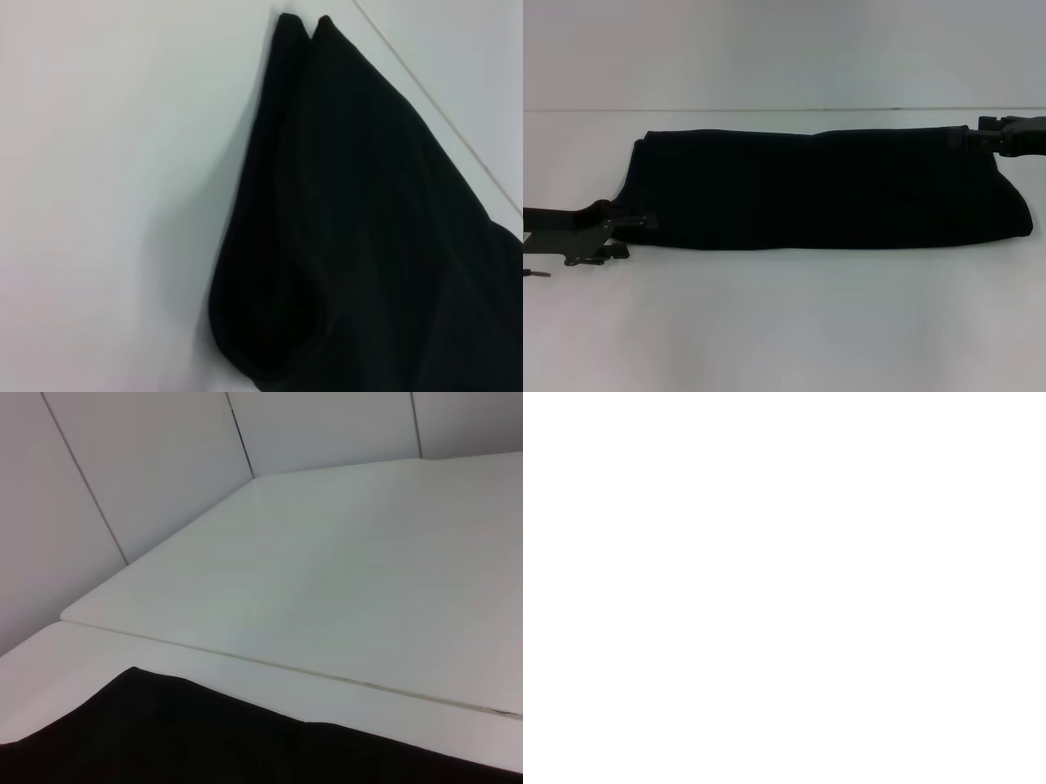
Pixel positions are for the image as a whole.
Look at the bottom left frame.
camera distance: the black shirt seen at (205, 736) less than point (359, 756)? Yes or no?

No.

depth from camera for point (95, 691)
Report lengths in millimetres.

In camera coordinates, point (95, 691) has a depth of 579 millimetres.

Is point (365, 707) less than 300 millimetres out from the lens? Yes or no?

No.

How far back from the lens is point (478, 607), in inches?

In camera coordinates, point (478, 607) has a depth of 19.5 inches.

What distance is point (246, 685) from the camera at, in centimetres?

Along the camera's viewing axis, point (246, 685) is 50.1 centimetres out.

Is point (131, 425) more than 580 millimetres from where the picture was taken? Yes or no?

Yes.

